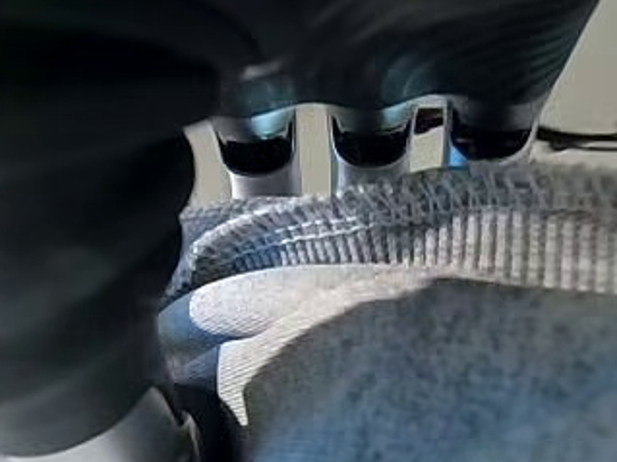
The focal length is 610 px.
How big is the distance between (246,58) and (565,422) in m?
0.059

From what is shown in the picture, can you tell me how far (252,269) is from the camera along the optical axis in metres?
0.106

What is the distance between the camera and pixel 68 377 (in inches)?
2.77

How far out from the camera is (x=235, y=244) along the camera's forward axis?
0.350ft

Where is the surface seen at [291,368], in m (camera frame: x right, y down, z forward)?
(-0.003, 0.021, 0.091)

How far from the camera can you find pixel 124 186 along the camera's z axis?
0.210 ft

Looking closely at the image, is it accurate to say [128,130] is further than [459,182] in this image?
No

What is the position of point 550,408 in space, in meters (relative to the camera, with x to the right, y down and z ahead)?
(0.032, 0.023, 0.076)

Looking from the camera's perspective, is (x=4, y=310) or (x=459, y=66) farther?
(x=459, y=66)

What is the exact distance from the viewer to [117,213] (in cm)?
6.4

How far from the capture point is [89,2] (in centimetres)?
5.3

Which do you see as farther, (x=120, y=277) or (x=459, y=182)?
(x=459, y=182)

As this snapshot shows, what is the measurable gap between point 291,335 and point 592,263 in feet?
0.148

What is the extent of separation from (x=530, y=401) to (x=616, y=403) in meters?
0.010

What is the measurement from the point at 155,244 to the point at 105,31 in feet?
0.077

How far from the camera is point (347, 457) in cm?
8.2

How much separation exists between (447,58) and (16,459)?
3.14 inches

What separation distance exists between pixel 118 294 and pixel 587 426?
0.059 m

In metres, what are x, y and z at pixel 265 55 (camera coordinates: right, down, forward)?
(-0.005, -0.020, 0.074)

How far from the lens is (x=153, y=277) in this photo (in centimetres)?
7.4

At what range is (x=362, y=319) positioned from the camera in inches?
3.48
